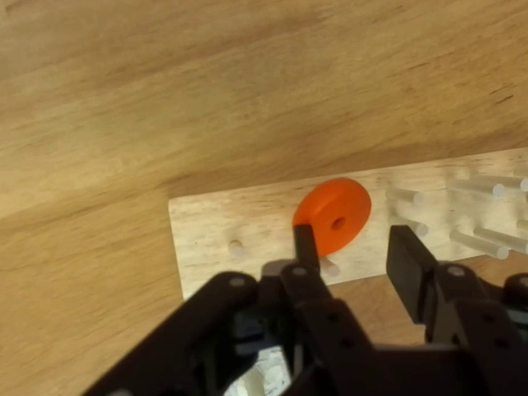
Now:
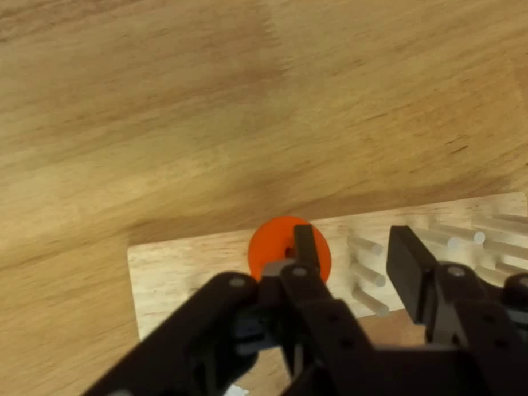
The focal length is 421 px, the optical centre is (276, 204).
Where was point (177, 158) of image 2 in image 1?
[217, 110]
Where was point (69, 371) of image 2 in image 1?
[118, 320]
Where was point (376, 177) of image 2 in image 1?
[418, 128]
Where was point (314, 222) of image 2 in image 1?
[354, 174]
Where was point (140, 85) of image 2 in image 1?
[179, 36]
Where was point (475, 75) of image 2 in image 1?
[522, 20]
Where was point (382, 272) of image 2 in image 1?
[424, 222]
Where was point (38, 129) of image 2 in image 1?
[81, 82]
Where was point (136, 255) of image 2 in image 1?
[177, 207]
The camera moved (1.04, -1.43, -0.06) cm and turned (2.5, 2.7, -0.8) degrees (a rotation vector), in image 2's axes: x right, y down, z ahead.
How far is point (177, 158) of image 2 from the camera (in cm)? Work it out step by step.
Match in image 1: (217, 110)
Lens distortion: small
Corrected for the turn = (217, 110) rotated by (-2.5, -2.7, 0.8) degrees = (198, 128)
Parallax in y = 128 - 158 = -30 px
Pixels from centre = 128 - 204 = -76 px
Depth = (focal length * move down - pixels from centre * move ahead) / parallax = (421 * (-1.43) - (-76) * (-0.06)) / (-30) = (-602.03 - 4.56) / (-30) = -606.59 / (-30) = 20.2 cm
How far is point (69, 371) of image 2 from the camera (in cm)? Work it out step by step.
Match in image 1: (118, 320)
Lens distortion: small
Corrected for the turn = (118, 320) rotated by (-2.5, -2.7, 0.8) degrees = (91, 340)
Parallax in y = 340 - 371 = -31 px
Pixels from centre = 340 - 204 = 136 px
Depth = (focal length * move down - pixels from centre * move ahead) / parallax = (421 * (-1.43) - 136 * (-0.06)) / (-31) = (-602.03 - (-8.16)) / (-31) = -593.87 / (-31) = 19.2 cm
